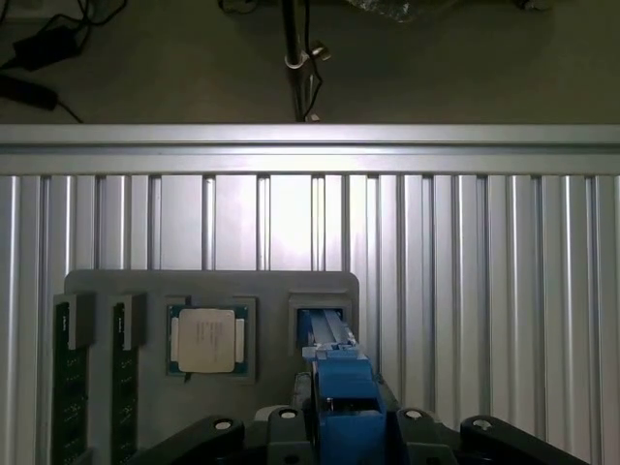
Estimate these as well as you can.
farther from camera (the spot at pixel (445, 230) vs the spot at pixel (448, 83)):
The spot at pixel (448, 83)
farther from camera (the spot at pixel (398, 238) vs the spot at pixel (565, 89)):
The spot at pixel (565, 89)
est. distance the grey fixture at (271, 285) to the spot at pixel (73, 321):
130 millimetres
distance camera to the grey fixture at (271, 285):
264 millimetres
